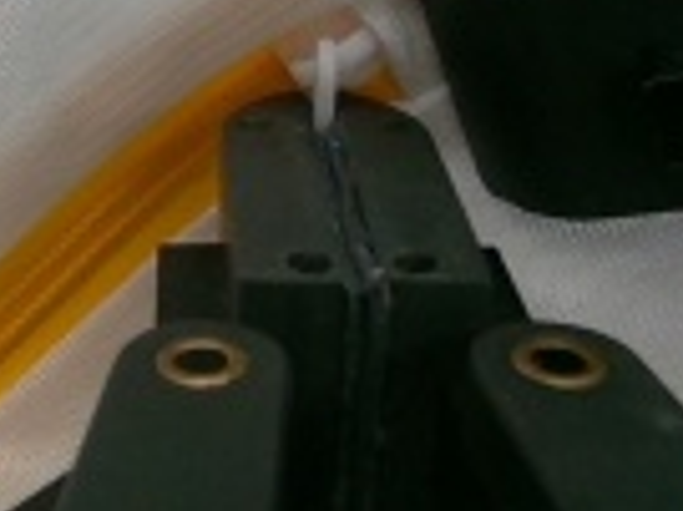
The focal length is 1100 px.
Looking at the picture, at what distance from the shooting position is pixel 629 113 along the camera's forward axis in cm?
11.2

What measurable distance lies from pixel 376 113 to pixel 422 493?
0.03 m

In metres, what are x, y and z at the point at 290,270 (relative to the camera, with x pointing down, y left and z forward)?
(0.001, 0.004, 0.077)

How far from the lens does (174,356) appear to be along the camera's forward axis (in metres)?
0.07

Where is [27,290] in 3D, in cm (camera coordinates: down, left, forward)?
(0.3, 2.8, 9.6)

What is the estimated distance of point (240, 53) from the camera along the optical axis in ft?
0.31

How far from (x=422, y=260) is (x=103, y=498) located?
2.9cm

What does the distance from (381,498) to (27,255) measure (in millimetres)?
38

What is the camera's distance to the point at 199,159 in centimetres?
10.0

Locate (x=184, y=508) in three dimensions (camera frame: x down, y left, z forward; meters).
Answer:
(0.013, 0.009, 0.060)

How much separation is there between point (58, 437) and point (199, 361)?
34mm

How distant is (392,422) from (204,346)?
0.01 meters

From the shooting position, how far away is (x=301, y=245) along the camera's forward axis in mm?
78

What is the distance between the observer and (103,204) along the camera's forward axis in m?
0.10

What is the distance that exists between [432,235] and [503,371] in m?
0.01

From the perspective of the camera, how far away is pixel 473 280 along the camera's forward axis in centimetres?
7.6

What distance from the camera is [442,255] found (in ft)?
0.26

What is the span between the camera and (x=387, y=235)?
0.08 meters
